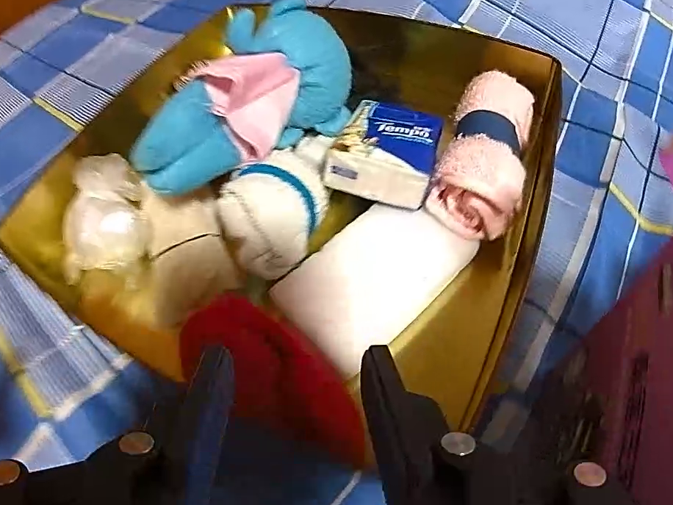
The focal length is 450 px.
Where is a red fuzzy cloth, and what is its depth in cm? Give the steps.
Pixel: (277, 370)
Opposite edges: (257, 419), (311, 342)
Apparent size = sqrt((311 - 257)^2 + (419 - 342)^2) = 94 px
Real size: about 3.8 cm
Distance from the camera = focal length * real size / apparent size = 450 * 3.8 / 94 = 18.2 cm
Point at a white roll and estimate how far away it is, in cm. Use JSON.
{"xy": [380, 289], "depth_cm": 20.8}
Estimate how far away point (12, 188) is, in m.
0.33
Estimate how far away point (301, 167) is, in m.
0.23
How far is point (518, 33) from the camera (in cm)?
37.2
